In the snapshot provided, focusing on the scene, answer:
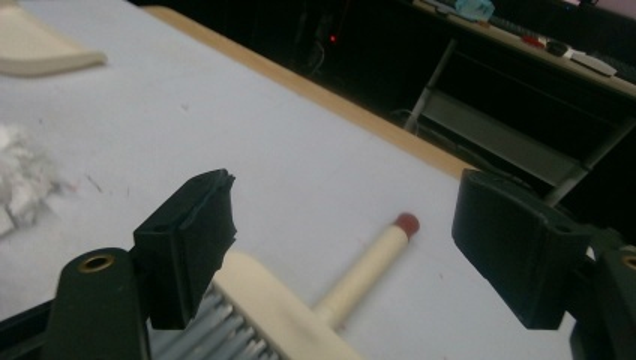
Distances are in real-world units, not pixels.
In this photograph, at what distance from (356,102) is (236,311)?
186.4 cm

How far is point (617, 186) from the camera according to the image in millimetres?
1393

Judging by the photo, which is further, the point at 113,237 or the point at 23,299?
the point at 113,237

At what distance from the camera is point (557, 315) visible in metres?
0.070

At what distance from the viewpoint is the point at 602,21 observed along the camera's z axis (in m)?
1.199

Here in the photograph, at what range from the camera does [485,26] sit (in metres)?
1.080

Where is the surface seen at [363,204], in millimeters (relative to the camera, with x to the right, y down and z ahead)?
(46, 25, 323)

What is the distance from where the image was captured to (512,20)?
4.434 feet

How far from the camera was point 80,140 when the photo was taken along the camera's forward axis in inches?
11.15

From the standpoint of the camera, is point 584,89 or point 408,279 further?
point 584,89

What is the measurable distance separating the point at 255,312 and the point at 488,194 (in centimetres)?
15.3

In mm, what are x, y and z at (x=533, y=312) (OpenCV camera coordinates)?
(47, 29, 71)

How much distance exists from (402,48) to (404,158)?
4.705 ft

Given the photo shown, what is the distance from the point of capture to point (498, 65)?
1400 millimetres

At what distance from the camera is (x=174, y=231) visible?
6.7 centimetres

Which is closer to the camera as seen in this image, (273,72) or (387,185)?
(387,185)

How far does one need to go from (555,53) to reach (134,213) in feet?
4.209

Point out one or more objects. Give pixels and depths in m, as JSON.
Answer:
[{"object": "brush", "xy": [300, 308], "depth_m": 0.203}]
